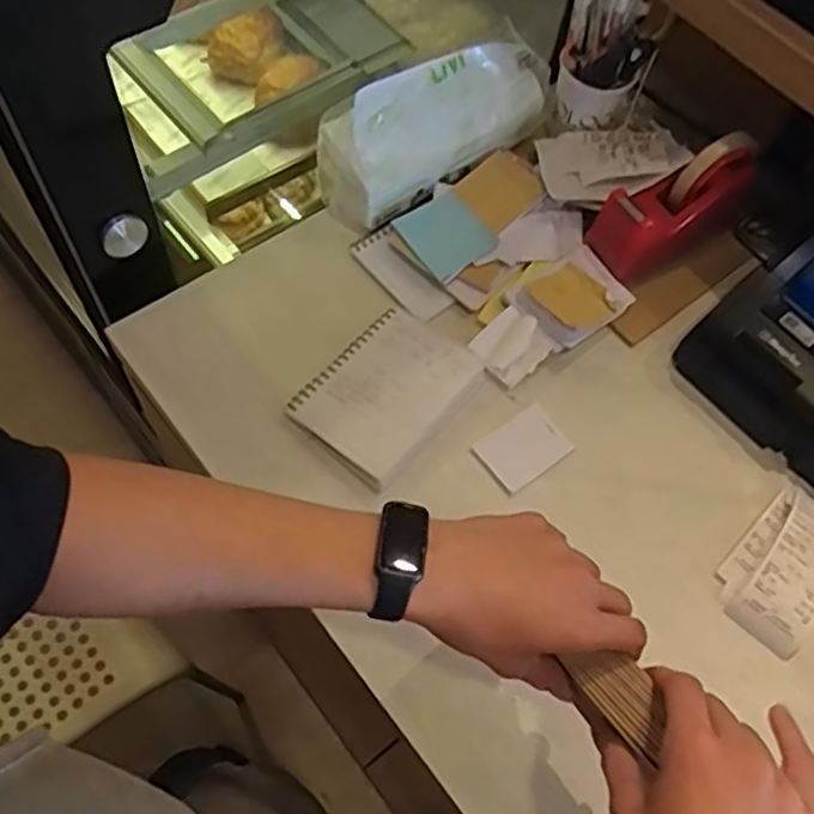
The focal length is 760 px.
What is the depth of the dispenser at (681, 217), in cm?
72.6
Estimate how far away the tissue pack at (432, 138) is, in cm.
73.7
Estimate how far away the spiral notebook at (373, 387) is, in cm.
64.9
